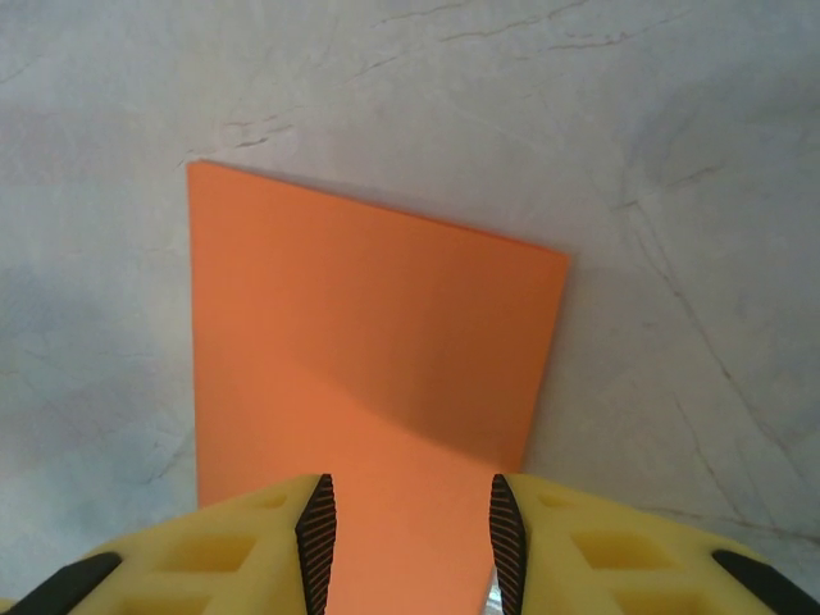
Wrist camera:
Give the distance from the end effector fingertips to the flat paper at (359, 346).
34 mm
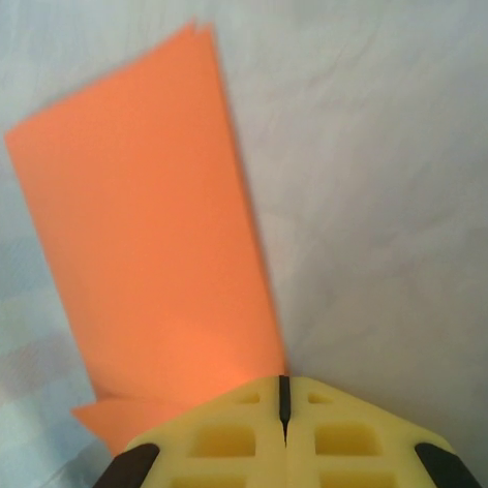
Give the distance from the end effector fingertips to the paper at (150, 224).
58 mm
